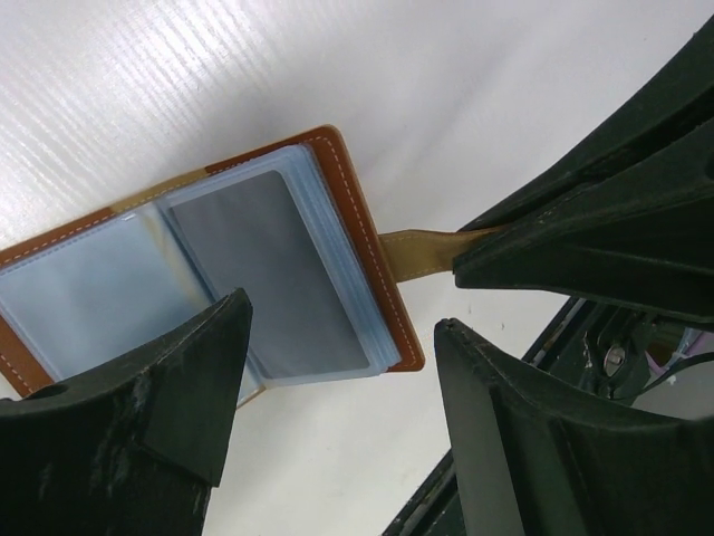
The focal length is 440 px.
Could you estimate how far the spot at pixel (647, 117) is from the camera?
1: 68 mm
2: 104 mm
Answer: 2
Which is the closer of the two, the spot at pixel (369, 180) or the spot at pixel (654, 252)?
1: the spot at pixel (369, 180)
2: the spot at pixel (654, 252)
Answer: 2
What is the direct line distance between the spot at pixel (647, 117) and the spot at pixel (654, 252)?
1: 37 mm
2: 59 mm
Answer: 1
